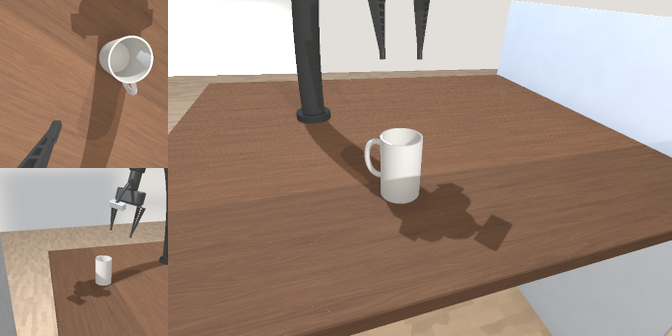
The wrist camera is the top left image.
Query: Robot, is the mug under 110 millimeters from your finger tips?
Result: no
